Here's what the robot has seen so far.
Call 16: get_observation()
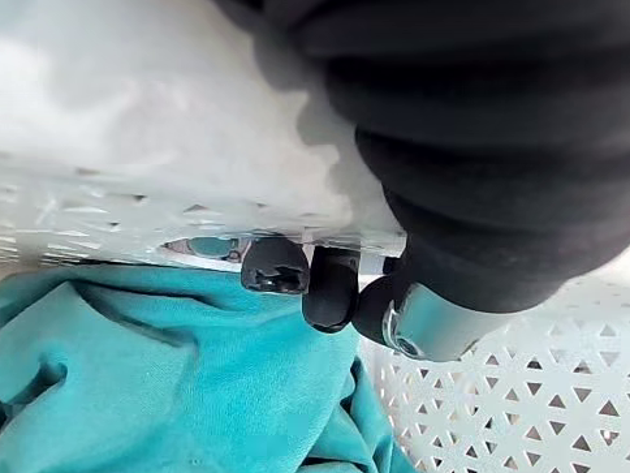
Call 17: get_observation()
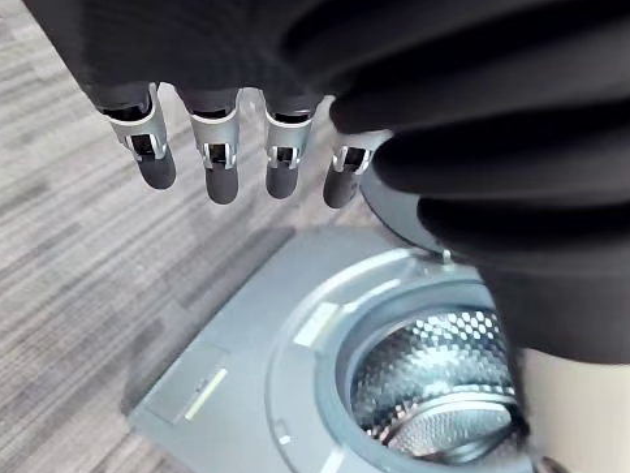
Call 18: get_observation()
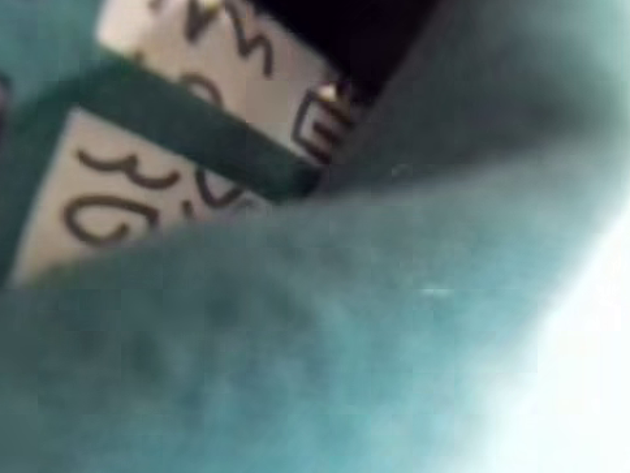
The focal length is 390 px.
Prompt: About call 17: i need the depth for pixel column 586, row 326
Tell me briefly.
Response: Roughly 87 mm from the viewpoint.

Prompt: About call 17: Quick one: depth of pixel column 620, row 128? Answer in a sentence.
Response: That's 53 mm.

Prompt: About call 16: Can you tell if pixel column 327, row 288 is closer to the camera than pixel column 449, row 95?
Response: nope

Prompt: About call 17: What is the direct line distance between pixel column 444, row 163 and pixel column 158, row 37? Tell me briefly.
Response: About 59 mm, straight-line.

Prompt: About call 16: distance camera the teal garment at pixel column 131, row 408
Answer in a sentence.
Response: I'd say 120 mm.

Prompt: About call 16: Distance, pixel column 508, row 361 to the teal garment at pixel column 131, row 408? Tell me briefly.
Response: Best guess: 173 mm.

